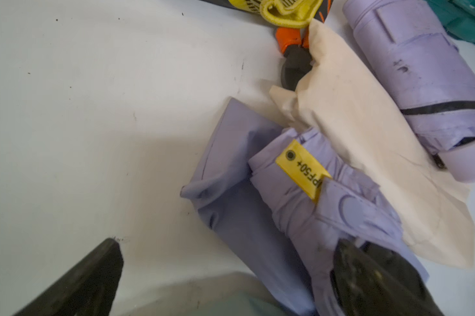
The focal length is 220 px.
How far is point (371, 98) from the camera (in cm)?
15.0
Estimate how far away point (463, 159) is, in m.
0.144
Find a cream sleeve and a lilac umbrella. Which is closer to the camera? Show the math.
Cream sleeve: at (355, 136), depth ~ 13.5 cm
Lilac umbrella: at (321, 202), depth ~ 10.3 cm
Comparison: 10.3 < 13.5
Closer: lilac umbrella
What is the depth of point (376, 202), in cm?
10.7
